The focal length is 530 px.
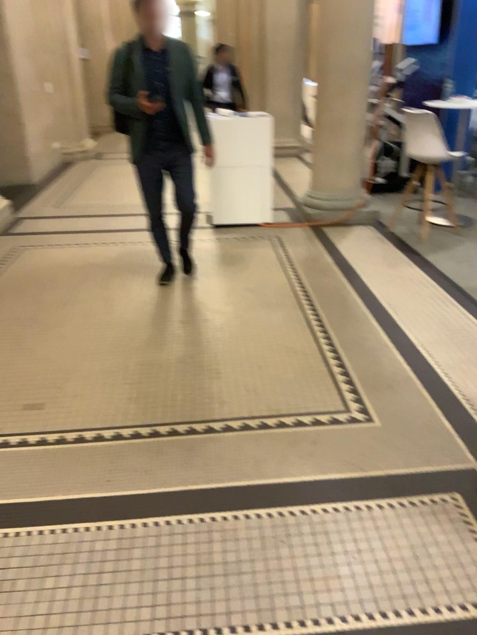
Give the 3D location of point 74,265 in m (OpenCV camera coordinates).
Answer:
(-1.34, -0.41, 4.33)

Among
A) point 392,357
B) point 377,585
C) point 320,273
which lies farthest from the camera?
point 320,273

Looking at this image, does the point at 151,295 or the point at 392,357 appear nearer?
the point at 392,357

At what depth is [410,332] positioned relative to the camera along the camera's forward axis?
314 centimetres

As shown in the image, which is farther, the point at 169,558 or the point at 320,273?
the point at 320,273

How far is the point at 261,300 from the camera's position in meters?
3.60

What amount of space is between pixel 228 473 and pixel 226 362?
0.87 meters

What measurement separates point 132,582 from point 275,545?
0.48 meters

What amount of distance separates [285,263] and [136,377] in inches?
75.8

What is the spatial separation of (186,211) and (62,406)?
1.79 m

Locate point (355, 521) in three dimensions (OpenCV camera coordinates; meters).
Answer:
(0.41, 0.72, 1.87)

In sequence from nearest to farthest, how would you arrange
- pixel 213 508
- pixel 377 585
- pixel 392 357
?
pixel 377 585 < pixel 213 508 < pixel 392 357

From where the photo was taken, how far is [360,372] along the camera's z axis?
274cm

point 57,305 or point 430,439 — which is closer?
point 430,439

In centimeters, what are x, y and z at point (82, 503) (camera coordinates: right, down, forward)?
(-58, 69, 196)

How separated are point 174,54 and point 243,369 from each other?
2.13 metres

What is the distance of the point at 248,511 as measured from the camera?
6.28 feet

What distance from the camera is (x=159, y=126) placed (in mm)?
3514

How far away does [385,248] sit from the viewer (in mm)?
4586

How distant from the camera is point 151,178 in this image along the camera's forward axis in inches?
147

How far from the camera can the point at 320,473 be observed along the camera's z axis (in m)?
2.07

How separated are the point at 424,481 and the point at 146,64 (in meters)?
2.93

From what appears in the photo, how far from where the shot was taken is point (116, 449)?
7.35 ft
